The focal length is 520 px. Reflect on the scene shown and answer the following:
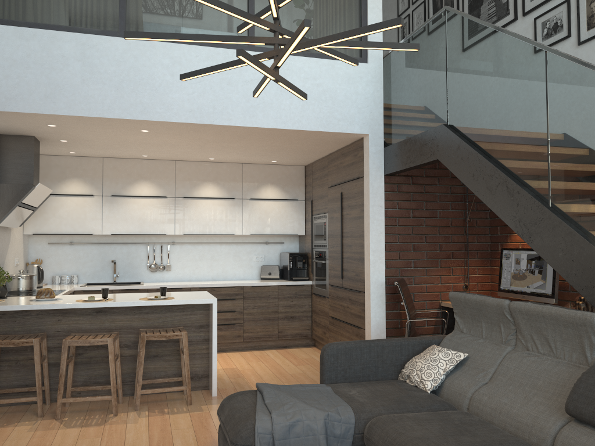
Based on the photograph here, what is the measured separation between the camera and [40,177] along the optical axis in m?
6.08

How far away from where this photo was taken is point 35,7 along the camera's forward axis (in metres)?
4.27

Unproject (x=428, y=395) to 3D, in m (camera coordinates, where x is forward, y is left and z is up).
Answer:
(3.13, -0.80, -1.05)

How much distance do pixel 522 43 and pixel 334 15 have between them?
7.34ft

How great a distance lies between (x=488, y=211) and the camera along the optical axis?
17.7 feet

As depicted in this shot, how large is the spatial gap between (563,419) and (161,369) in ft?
10.9

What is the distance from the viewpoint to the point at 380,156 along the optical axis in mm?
5057

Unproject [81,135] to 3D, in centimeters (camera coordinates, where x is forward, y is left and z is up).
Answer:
(505, 211, 86)

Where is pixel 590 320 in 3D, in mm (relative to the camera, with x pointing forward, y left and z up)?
(2520, -1433, -479)

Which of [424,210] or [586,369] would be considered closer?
[586,369]

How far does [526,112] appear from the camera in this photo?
323 cm

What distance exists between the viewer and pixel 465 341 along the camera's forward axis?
3464mm

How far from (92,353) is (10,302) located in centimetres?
79

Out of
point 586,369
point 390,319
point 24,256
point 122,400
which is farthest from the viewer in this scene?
point 24,256

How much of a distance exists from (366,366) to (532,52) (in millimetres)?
2284

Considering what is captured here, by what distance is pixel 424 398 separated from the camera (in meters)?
3.07

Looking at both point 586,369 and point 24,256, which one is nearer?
point 586,369

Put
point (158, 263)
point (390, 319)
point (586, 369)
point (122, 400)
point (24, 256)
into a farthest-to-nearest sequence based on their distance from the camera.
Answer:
point (158, 263) > point (24, 256) > point (390, 319) > point (122, 400) > point (586, 369)

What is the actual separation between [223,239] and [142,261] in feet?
3.60

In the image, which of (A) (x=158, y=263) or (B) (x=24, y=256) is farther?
(A) (x=158, y=263)

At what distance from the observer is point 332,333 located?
19.5ft

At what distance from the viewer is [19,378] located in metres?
4.28

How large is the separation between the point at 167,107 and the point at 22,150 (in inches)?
65.2
